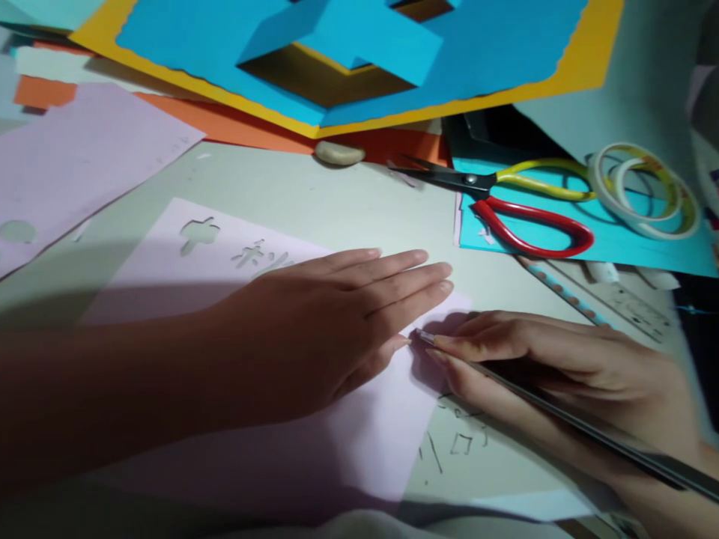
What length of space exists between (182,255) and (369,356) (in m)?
0.13

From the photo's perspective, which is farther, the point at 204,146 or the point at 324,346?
the point at 204,146

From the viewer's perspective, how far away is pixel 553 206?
192mm

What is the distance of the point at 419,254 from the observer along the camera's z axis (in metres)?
0.16

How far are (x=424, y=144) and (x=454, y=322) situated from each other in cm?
18.9

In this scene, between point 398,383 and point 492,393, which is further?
point 398,383

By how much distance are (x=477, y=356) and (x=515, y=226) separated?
134 mm

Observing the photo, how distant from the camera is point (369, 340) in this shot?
11.5 cm

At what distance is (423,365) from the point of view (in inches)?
5.94

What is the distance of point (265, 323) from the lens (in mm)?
102

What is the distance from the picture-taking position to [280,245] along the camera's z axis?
0.15 m

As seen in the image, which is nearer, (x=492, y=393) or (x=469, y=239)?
(x=492, y=393)

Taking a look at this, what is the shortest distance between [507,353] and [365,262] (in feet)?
0.30

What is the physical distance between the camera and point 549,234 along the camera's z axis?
0.18m

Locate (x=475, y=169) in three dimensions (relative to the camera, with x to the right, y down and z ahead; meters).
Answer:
(0.091, -0.106, 0.191)

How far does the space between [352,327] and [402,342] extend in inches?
1.76

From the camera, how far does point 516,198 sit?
0.19 m

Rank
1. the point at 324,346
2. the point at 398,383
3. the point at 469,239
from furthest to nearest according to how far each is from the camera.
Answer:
the point at 469,239
the point at 398,383
the point at 324,346

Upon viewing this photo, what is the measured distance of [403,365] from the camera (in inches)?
5.82

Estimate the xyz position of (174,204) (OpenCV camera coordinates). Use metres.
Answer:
(-0.112, -0.052, 0.134)

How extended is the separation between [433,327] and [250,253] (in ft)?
0.44

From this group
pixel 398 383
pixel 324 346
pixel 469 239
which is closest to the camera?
pixel 324 346

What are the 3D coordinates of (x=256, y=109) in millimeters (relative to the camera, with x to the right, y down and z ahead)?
(-71, -146, 156)
